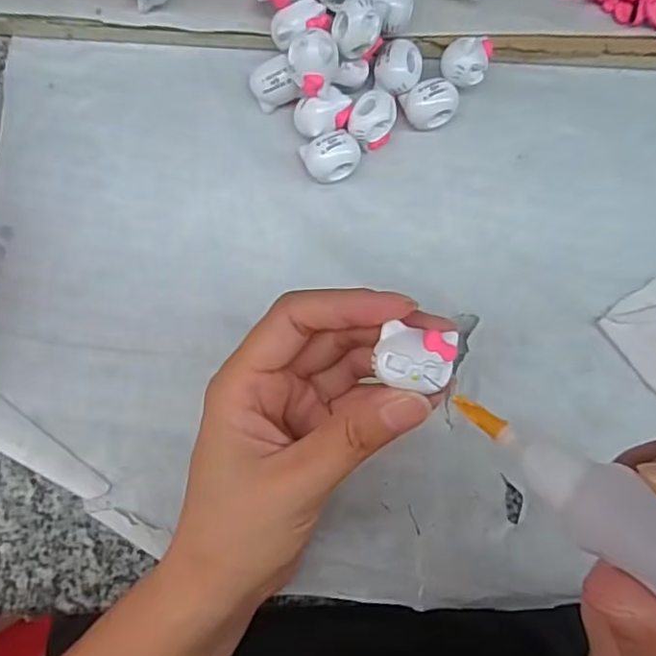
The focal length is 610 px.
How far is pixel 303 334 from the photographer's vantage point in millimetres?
204

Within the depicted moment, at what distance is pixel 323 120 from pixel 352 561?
19.7 centimetres

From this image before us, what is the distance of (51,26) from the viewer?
0.276 m

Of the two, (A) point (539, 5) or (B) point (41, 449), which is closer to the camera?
(B) point (41, 449)

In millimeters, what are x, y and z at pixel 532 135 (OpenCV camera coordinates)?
(100, -94, 301)

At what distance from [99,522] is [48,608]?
4.1 cm

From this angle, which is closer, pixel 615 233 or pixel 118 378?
pixel 118 378

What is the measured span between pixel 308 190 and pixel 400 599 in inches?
7.44

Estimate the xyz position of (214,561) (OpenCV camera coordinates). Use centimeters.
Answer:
(-3.6, 7.5, 19.6)

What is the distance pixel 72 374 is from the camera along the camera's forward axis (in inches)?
10.53

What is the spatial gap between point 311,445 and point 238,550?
41mm

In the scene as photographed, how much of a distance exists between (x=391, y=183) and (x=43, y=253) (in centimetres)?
16.5

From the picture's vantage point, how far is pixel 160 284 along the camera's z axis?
274 millimetres

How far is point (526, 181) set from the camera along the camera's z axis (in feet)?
0.981

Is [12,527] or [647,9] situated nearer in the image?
[12,527]

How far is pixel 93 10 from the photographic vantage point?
27.2 centimetres

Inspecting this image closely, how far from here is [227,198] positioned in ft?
0.921

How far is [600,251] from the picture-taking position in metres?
0.297

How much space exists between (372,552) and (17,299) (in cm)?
19.4

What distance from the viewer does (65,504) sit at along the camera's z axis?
264 millimetres

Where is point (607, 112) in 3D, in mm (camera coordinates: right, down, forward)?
(139, -107, 306)
